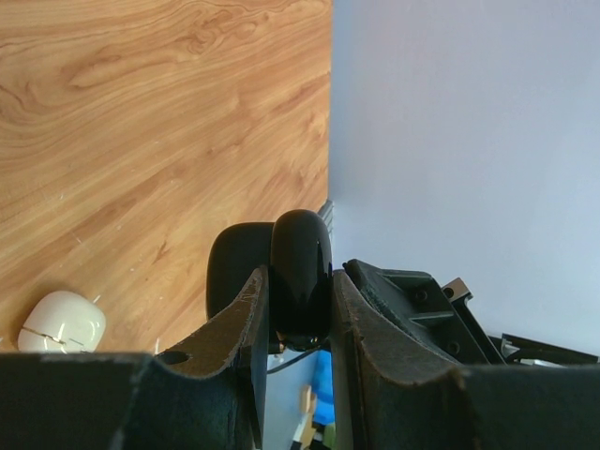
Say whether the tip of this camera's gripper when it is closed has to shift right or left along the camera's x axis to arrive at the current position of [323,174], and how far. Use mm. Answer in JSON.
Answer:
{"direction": "right", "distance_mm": 47}

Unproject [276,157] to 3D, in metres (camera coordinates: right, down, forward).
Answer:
(-0.033, -0.095, 0.569)

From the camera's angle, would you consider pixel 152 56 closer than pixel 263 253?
No

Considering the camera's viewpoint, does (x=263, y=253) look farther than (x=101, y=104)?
No

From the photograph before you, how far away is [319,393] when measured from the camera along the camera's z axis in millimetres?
1051

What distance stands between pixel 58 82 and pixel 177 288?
214 mm

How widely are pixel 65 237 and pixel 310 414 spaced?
37.75 inches

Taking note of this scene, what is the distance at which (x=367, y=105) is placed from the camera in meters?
0.78

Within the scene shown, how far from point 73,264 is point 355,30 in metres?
0.63

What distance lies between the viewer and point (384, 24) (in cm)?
69.6

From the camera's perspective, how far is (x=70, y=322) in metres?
0.25

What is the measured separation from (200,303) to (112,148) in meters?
0.21

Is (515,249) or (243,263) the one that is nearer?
(243,263)

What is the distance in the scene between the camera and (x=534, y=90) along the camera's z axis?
67.2cm

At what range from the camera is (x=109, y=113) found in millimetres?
278

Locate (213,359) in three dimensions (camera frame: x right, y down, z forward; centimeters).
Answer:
(-1.6, 2.5, 7.6)

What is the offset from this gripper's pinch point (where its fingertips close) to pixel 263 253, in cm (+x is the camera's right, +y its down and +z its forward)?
(-1.5, -0.7, 1.4)

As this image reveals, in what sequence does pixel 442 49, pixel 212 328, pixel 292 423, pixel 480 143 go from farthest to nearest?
pixel 292 423
pixel 480 143
pixel 442 49
pixel 212 328

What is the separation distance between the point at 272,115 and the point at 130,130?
0.26 metres

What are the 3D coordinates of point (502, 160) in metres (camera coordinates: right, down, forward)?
(0.379, -0.120, 0.747)

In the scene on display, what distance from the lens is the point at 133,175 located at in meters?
0.31

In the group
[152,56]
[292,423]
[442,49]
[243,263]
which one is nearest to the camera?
[243,263]

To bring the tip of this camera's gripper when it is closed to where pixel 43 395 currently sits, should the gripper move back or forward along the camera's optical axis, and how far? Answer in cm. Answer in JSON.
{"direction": "back", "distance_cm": 11.4}

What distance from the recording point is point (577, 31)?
613mm

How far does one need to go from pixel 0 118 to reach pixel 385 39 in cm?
64.2

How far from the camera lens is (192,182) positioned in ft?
1.27

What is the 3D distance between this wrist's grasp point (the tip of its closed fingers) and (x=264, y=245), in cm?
2.4
